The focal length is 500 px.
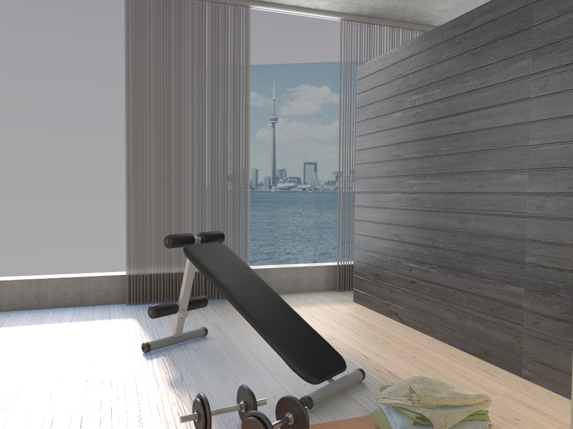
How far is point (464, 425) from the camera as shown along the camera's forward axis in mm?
1930

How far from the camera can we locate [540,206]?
2591mm

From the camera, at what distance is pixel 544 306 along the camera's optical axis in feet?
8.43

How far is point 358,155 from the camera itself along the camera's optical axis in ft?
14.6

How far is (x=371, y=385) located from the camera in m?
2.60

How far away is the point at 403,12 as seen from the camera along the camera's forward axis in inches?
190

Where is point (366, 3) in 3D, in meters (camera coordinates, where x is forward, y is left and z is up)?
(4.61, -0.75, 1.96)

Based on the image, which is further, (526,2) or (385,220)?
(385,220)

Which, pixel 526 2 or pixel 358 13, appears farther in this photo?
pixel 358 13

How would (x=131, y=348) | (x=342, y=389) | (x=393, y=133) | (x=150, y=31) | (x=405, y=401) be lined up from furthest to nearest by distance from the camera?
(x=150, y=31), (x=393, y=133), (x=131, y=348), (x=342, y=389), (x=405, y=401)

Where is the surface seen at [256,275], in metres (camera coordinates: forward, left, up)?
(2.98, 0.18, -0.36)

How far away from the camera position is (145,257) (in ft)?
14.4

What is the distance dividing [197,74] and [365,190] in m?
1.83

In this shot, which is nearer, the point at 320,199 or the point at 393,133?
the point at 393,133

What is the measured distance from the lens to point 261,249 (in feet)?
114

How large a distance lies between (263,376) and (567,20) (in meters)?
2.39

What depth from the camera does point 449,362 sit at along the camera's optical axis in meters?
2.96

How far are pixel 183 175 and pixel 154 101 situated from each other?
0.69 metres

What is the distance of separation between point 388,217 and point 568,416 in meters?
2.02

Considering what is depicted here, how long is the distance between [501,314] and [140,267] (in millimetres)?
2940

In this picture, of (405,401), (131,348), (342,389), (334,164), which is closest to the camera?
(405,401)

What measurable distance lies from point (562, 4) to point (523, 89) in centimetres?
44

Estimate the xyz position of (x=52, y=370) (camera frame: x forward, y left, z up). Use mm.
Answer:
(2767, 1303, -872)
